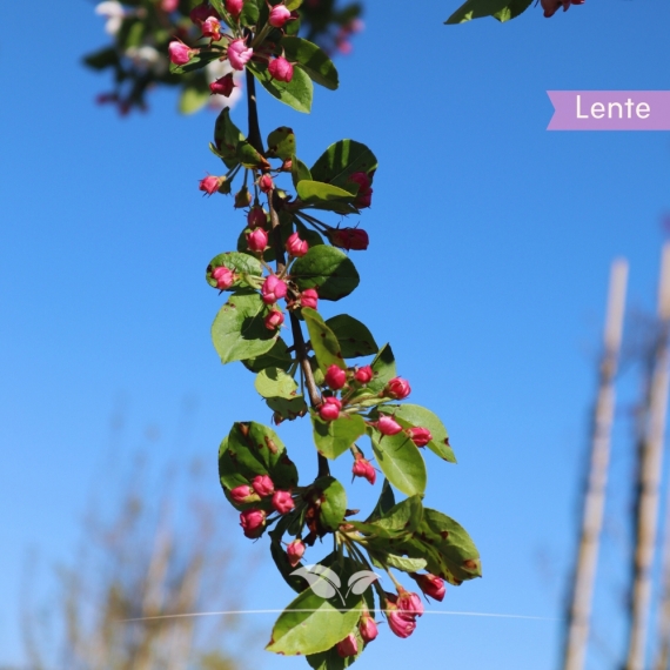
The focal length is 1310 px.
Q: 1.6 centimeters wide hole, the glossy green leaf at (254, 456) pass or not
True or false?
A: False
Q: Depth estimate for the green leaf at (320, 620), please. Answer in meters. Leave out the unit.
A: 0.49
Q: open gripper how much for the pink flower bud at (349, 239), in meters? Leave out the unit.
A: 0.01
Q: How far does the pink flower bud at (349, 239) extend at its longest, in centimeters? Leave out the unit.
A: 2
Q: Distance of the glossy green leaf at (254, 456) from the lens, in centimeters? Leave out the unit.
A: 51
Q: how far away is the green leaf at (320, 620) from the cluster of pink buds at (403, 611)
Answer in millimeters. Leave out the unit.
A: 37
